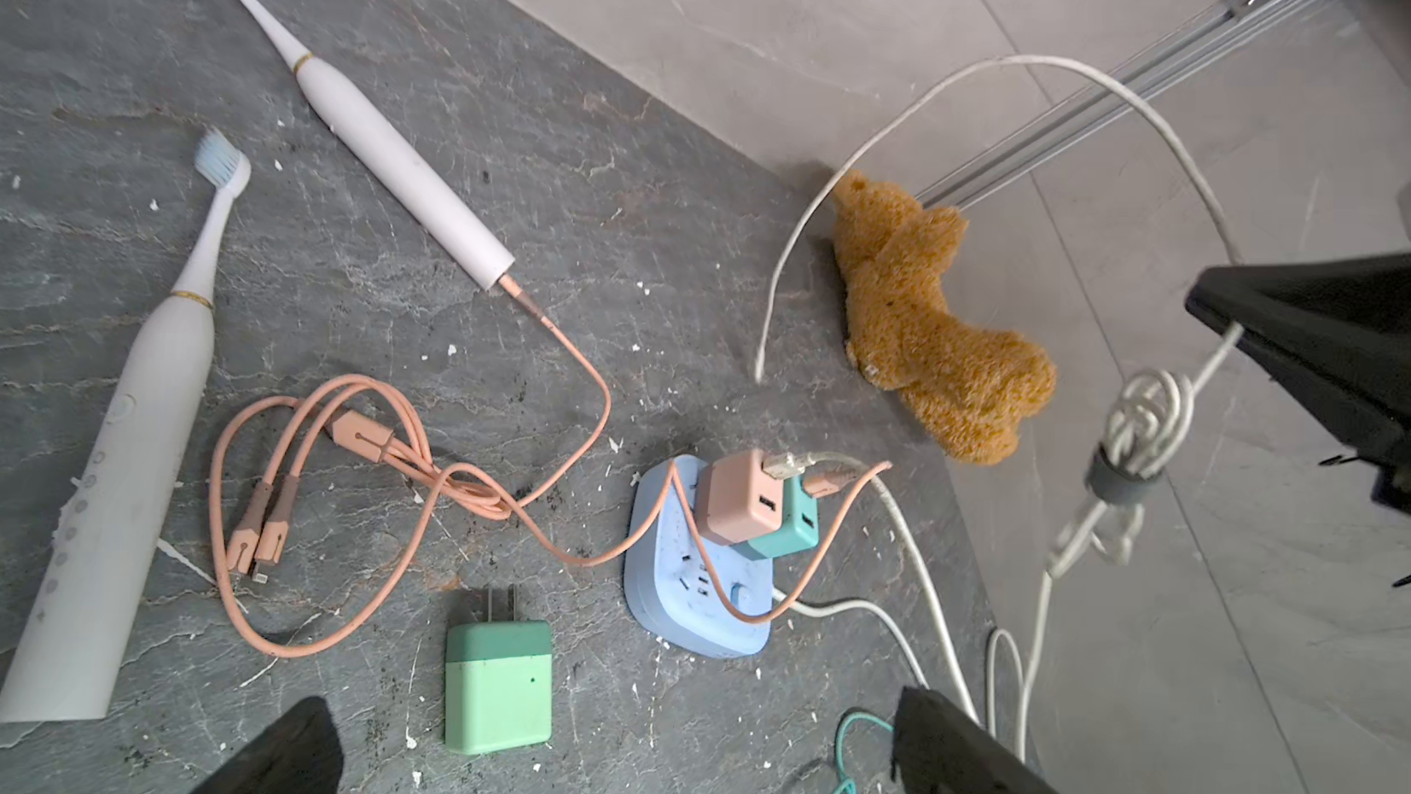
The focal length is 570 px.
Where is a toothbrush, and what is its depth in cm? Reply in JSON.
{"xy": [68, 657], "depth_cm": 16.4}
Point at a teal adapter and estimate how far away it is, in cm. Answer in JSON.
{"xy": [796, 536], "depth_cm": 31.4}
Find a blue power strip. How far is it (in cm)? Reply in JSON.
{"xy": [676, 608], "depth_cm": 30.3}
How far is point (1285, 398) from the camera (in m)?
0.514
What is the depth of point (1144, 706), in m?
0.560
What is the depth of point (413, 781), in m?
0.228
